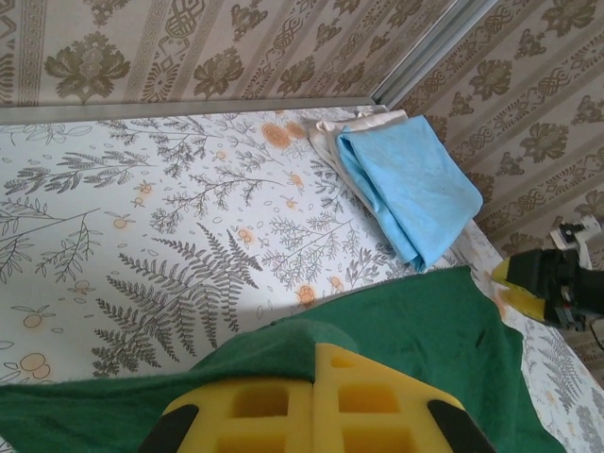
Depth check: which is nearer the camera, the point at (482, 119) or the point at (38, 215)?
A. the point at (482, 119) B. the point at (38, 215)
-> B. the point at (38, 215)
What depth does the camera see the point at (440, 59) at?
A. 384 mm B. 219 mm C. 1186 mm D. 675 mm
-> D. 675 mm
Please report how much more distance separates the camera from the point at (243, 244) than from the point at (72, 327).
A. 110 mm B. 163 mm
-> A. 110 mm
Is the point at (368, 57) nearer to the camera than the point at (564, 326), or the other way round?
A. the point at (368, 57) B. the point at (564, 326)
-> B. the point at (564, 326)
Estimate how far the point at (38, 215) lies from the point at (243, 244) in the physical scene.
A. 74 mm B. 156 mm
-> B. 156 mm
